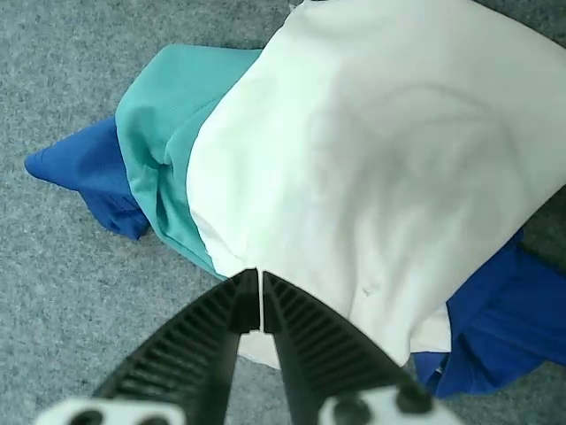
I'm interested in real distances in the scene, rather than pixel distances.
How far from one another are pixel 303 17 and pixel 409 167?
0.319ft

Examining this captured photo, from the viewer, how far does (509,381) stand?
24.5 centimetres

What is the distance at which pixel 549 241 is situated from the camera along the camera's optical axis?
0.794 feet

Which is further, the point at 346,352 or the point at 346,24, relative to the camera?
the point at 346,24

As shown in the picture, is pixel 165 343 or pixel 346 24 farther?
pixel 346 24

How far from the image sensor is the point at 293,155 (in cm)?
18.8

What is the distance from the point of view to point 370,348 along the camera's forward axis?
93mm

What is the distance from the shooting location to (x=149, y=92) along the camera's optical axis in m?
0.22

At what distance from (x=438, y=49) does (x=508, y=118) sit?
4.8 centimetres

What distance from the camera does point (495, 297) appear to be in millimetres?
233

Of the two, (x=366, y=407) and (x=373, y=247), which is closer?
(x=366, y=407)

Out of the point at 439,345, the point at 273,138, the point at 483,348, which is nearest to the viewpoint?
the point at 273,138

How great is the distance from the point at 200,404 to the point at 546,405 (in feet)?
0.86

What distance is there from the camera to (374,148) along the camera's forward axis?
18.9 cm

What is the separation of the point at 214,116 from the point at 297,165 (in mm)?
56

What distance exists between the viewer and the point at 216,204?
8.16 inches

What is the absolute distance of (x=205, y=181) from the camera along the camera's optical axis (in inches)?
8.25

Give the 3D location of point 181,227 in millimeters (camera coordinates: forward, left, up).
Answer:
(244, 61, -9)

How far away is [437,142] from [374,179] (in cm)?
3.6

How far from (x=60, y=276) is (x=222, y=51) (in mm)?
210

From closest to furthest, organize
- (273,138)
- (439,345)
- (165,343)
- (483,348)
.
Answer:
(165,343), (273,138), (439,345), (483,348)

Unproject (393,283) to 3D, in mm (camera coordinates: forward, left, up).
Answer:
(205, -58, -36)

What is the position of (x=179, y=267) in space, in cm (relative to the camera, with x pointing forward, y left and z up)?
(29.0, 7.3, -4.0)
